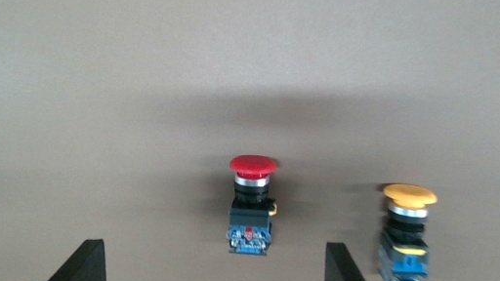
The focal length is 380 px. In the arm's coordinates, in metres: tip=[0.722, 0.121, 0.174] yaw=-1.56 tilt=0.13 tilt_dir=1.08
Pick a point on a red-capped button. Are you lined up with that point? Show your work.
Red-capped button: at (253, 167)
Where the gripper would land: (248, 179)
Error right in the image ~ 0.004 m
Error up in the image ~ 0.009 m
Image right, in the arm's axes = (cos(yaw), sin(yaw)) = (cos(-1.56), sin(-1.56)) = (0.011, -1.000)
Image up, in the arm's axes = (-sin(yaw), cos(yaw)) = (1.000, 0.011)
Move = error right * image right + error up * image up = 0.004 * (0.011, -1.000) + 0.009 * (1.000, 0.011) = (0.009, -0.004) m
Target = tip + move = (0.722, 0.121) + (0.009, -0.004) = (0.731, 0.117) m
Distance to move = sqrt(0.009**2 + (-0.004)**2) = 0.010 m
Lined up (within 0.02 m)? 0.010 < 0.02, so yes
